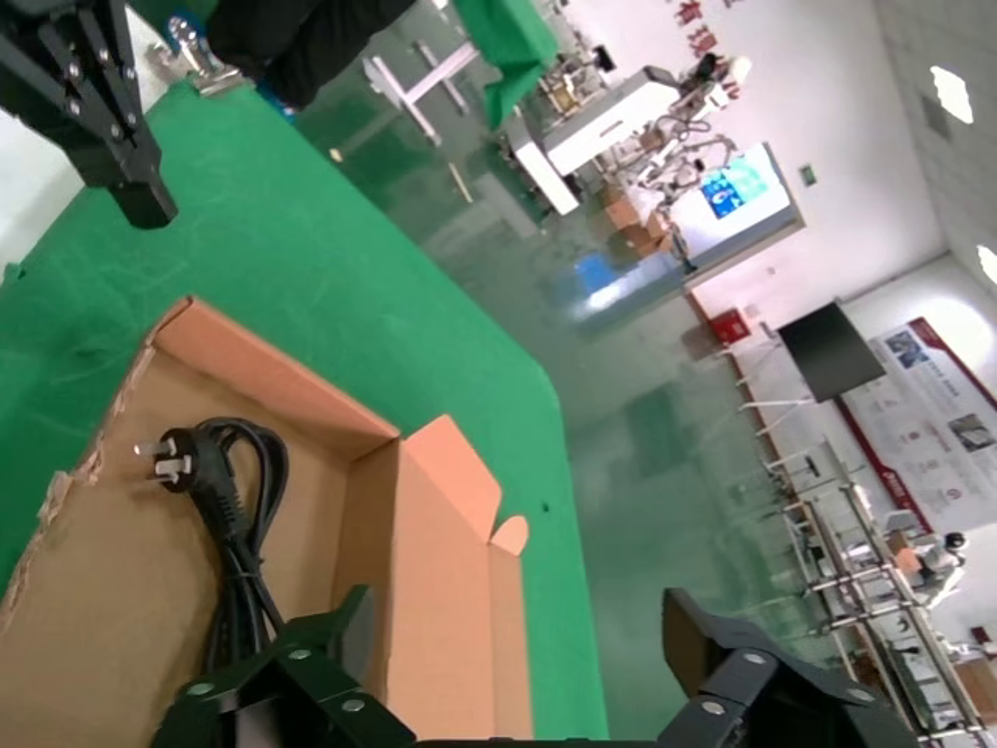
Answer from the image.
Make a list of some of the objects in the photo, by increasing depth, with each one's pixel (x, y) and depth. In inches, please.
cardboard box: [106, 613], 11.5 in
black power cord: [193, 462], 13.1 in
white poster board: [927, 429], 203.7 in
cardboard box: [620, 211], 231.7 in
black monitor: [829, 352], 234.0 in
cardboard box: [653, 237], 236.8 in
blue display screen: [740, 183], 239.7 in
red box: [729, 326], 267.6 in

